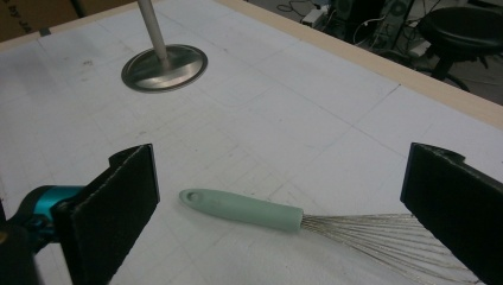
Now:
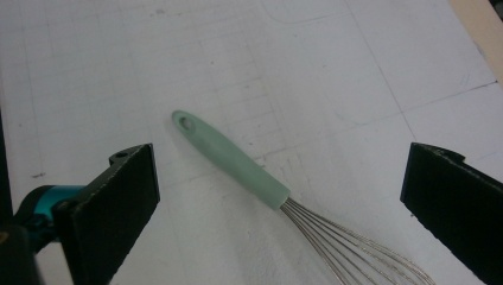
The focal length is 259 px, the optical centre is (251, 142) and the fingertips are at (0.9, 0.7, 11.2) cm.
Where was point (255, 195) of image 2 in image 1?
[277, 230]
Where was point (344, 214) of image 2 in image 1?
[358, 212]
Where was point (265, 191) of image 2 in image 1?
[282, 218]
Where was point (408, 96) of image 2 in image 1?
[350, 115]
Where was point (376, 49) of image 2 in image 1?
[310, 96]
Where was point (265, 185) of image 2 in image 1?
[280, 214]
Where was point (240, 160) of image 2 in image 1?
[250, 204]
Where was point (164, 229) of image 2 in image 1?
out of view
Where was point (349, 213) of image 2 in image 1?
[360, 211]
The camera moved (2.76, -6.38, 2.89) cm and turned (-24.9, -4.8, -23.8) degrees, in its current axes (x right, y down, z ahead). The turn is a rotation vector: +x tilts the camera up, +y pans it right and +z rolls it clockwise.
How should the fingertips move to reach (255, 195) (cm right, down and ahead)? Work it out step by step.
Same point in image 1: (277, 230)
Lens distortion: small
Without the rotation = (277, 230) rotated by (24.9, 4.8, 23.8) degrees = (283, 125)
Shift in y = 125 - 195 = -70 px
Pixels from centre = 125 - 142 = -17 px
Depth = (focal length * move down - pixels from centre * move ahead) / shift = (259 * (-6.38) - (-17) * 2.89) / (-70) = (-1652.42 - (-49.13)) / (-70) = -1603.29 / (-70) = 22.9 cm
Right of the camera = (x - centre x) * depth / focal length = (255 - 251) * 22.9 / 259 = 0.4 cm
Down from the camera = (y - centre y) * depth / focal length = (195 - 142) * 22.9 / 259 = 4.7 cm
Offset = (right, down, depth) - fingertips = (0.4, 4.7, 22.9) - (0.9, 0.7, 11.2) = (-0.5, 4.0, 11.7) cm
Between the fingers? no
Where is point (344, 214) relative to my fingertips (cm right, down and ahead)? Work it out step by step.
Same point in image 1: (358, 212)
Lens distortion: small
Without the rotation = (358, 212) rotated by (24.9, 4.8, 23.8) degrees = (363, 142)
Shift in y = 142 - 214 = -72 px
Pixels from centre = 142 - 142 = 0 px
Depth = (focal length * move down - pixels from centre * move ahead) / shift = (259 * (-6.38) - 0 * 2.89) / (-72) = (-1652.42 - 0) / (-72) = -1652.42 / (-72) = 23.0 cm
Right of the camera = (x - centre x) * depth / focal length = (344 - 251) * 23.0 / 259 = 8.3 cm
Down from the camera = (y - centre y) * depth / focal length = (214 - 142) * 23.0 / 259 = 6.4 cm
Offset = (right, down, depth) - fingertips = (8.3, 6.4, 23.0) - (0.9, 0.7, 11.2) = (7.4, 5.7, 11.8) cm
Between the fingers? no
